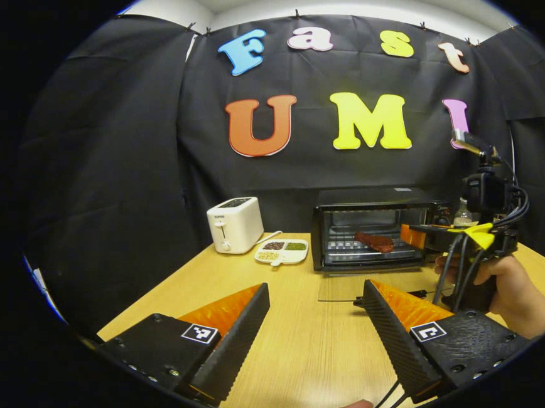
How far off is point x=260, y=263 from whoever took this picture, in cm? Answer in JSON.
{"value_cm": 54.8}
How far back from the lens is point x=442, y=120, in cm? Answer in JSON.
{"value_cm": 54.8}
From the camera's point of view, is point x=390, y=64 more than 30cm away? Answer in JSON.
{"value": true}
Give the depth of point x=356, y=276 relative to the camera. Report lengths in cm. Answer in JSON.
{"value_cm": 42.2}
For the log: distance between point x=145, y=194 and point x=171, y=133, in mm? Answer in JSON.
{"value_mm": 300}
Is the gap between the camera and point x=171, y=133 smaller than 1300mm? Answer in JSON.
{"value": true}
